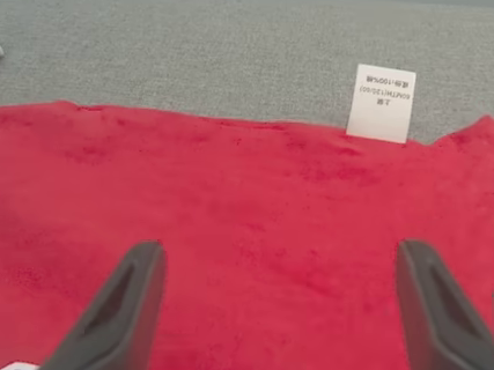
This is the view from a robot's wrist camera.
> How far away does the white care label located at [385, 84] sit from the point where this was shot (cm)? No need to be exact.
24 centimeters.
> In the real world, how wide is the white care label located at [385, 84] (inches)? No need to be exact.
1 inch.
